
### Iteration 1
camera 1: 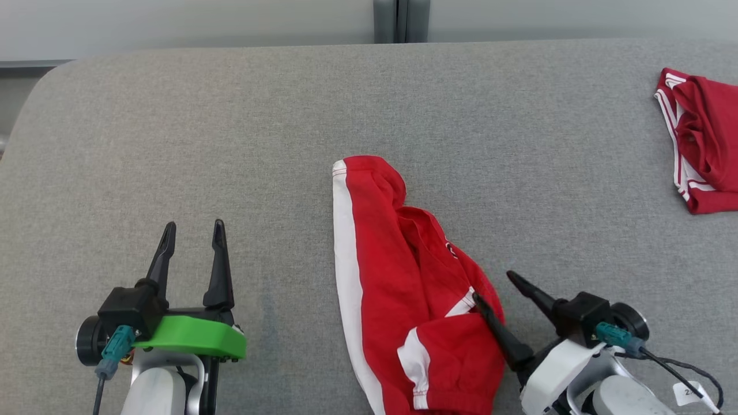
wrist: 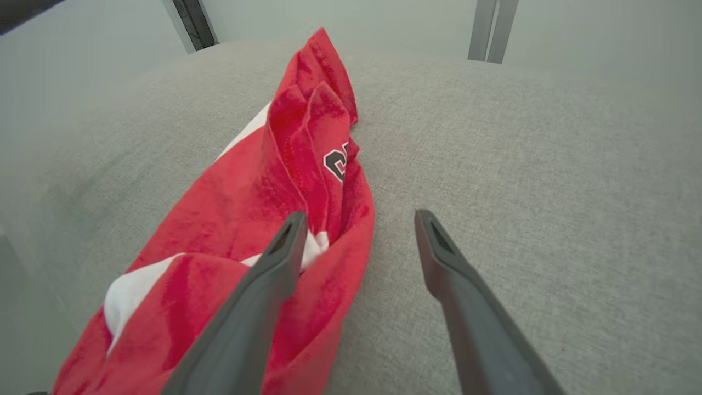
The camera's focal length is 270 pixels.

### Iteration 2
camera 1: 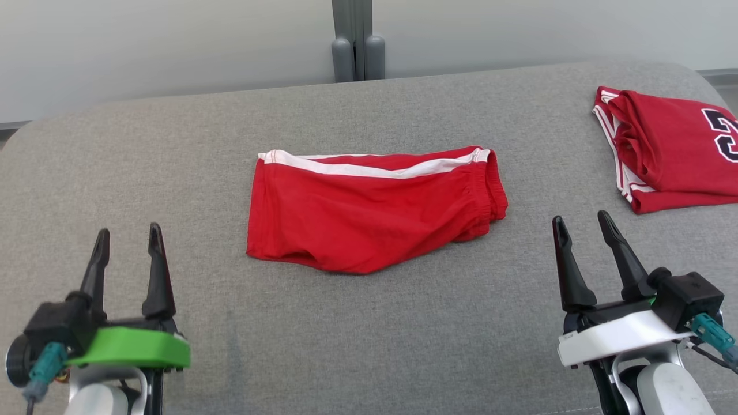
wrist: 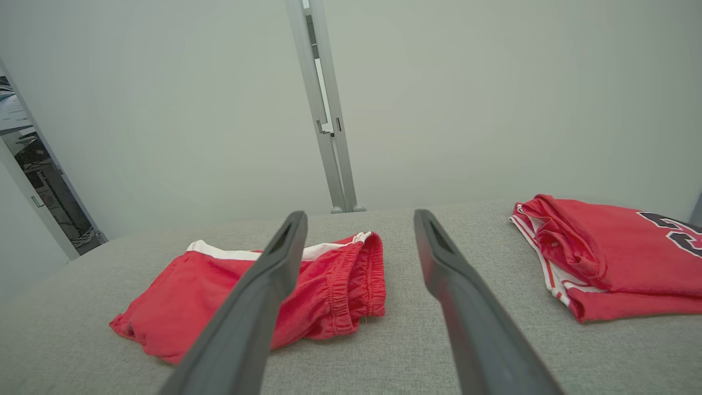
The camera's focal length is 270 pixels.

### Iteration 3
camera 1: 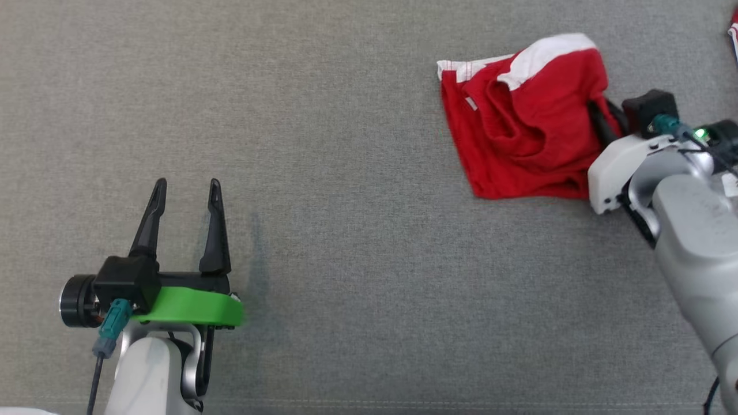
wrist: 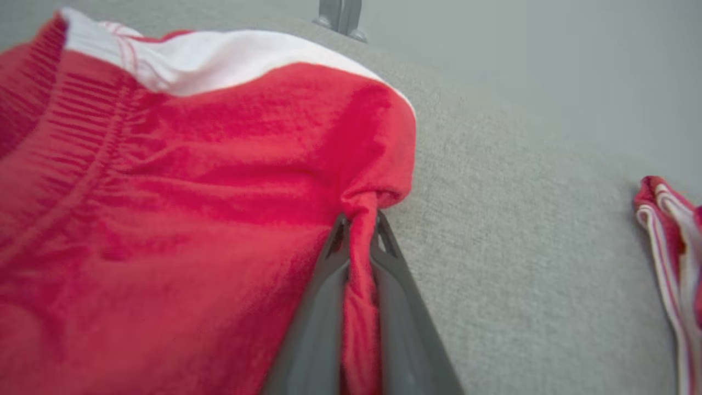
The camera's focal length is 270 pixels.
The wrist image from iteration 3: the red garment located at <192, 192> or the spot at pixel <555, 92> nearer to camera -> red garment located at <192, 192>
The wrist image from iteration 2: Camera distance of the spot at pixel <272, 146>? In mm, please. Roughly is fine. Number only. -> 777
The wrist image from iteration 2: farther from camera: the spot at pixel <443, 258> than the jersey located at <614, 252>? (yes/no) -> No
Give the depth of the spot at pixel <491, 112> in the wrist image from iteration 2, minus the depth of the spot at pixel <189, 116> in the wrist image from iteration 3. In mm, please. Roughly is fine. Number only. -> 531
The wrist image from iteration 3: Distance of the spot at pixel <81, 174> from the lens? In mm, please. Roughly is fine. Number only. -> 101
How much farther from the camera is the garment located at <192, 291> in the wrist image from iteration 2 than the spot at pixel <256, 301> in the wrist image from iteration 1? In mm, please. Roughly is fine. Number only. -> 258
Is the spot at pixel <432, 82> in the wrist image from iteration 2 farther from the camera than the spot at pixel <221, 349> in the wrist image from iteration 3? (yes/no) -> Yes
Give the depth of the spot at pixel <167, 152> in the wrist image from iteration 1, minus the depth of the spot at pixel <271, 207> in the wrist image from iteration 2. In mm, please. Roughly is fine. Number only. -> -604
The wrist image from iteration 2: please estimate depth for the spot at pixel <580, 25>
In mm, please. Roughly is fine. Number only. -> 552
